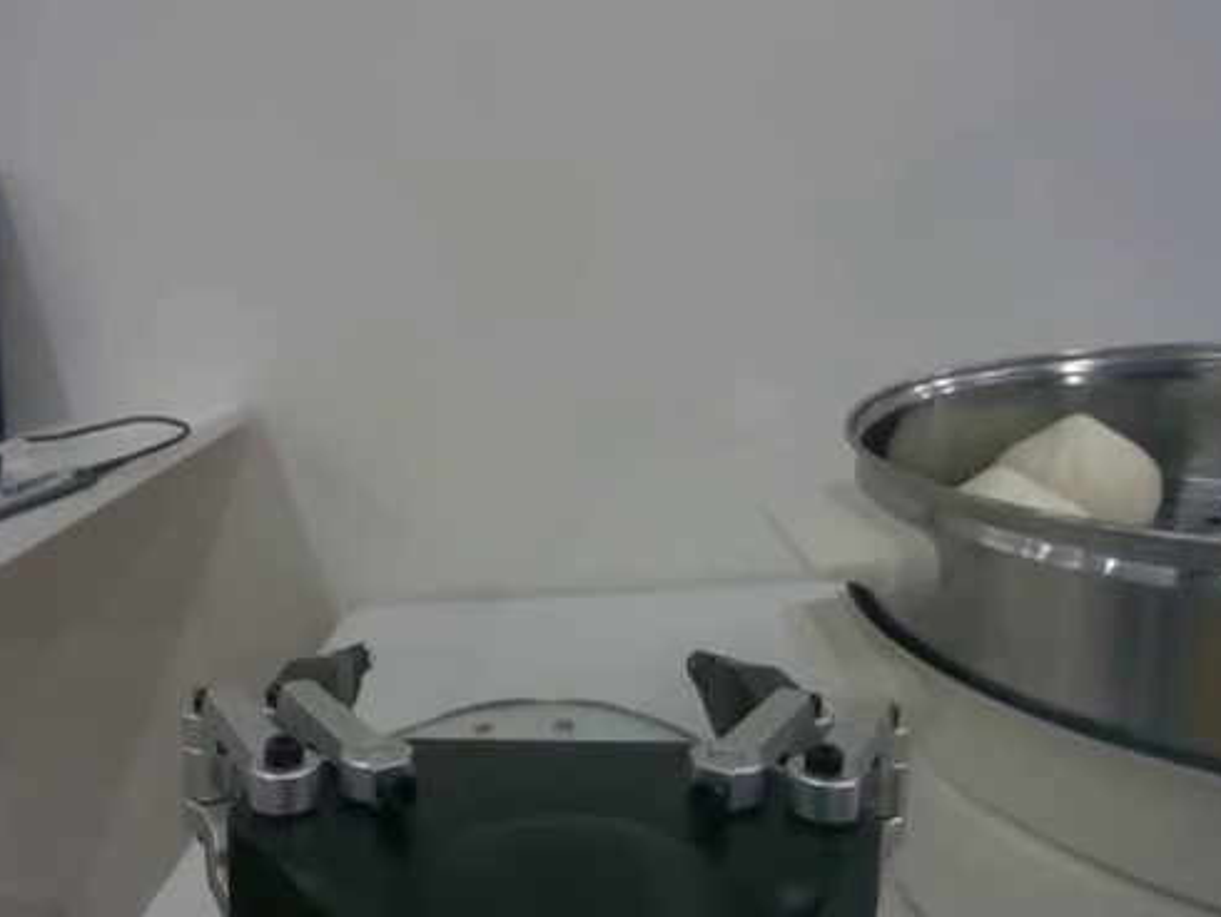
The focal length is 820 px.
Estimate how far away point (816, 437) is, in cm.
68.2
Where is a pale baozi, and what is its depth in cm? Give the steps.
Position in the image: (1075, 457)
Edge pixels: (1035, 435), (1159, 504)
Span in pixels = sqrt((1159 - 1035)^2 + (504 - 435)^2) = 142 px
True span ≈ 6.6 cm
Distance = focal length * true span / span in pixels = 820 * 6.6 / 142 = 38.1 cm
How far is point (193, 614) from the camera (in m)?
0.808
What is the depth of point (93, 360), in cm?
75.6
